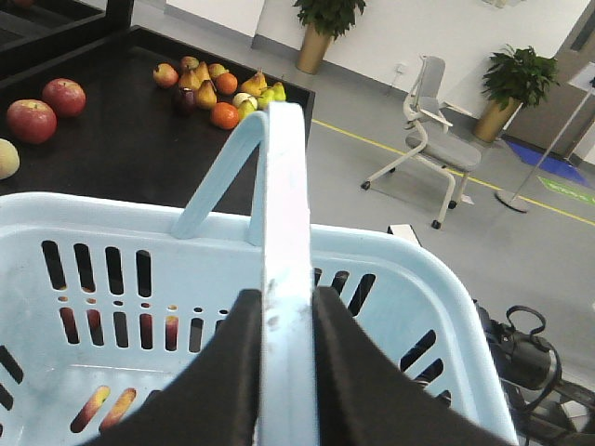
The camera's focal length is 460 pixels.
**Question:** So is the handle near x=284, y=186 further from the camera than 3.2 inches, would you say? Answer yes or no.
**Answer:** Yes.

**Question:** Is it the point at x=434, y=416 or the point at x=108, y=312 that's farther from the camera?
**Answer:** The point at x=108, y=312.

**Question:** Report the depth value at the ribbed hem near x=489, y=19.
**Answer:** No ribbed hem in this image.

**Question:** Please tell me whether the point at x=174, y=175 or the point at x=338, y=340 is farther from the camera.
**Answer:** The point at x=174, y=175.

